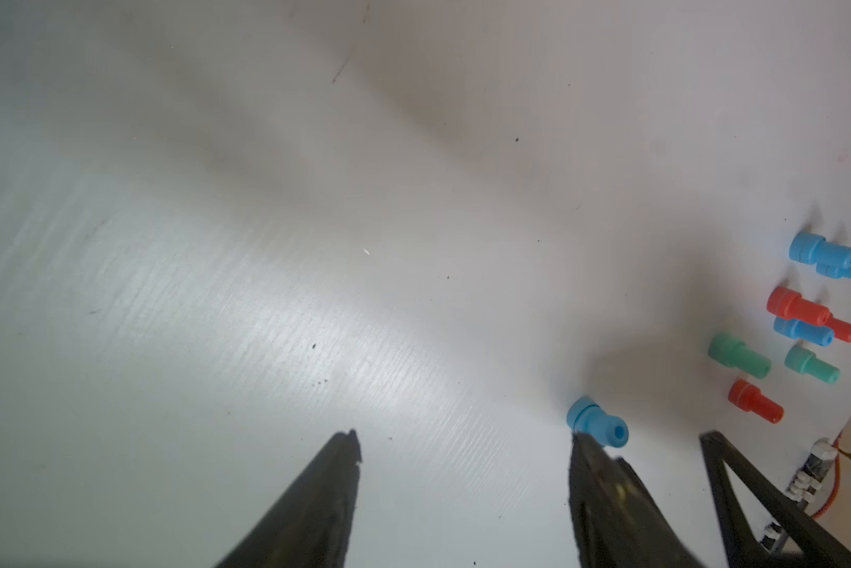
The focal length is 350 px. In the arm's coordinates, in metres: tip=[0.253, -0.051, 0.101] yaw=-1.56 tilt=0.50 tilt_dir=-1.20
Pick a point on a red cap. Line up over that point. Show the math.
Red cap: at (745, 396)
Where the gripper would land: (378, 310)
Error right in the image ≈ 0.354 m
Error up in the image ≈ -0.158 m
Image right, in the arm's axes = (cos(yaw), sin(yaw)) = (cos(-1.56), sin(-1.56)) = (0.011, -1.000)
Image up, in the arm's axes = (-sin(yaw), cos(yaw)) = (1.000, 0.011)
Move = error right * image right + error up * image up = 0.354 * (0.011, -1.000) + (-0.158) * (1.000, 0.011) = (-0.154, -0.356) m
New position = tip + move = (0.253, -0.051) + (-0.154, -0.356) = (0.099, -0.407) m
Length of the move = sqrt((-0.154)^2 + (-0.356)^2) = 0.388 m
Already lined up (within 0.02 m)? 0.388 >= 0.02, so no
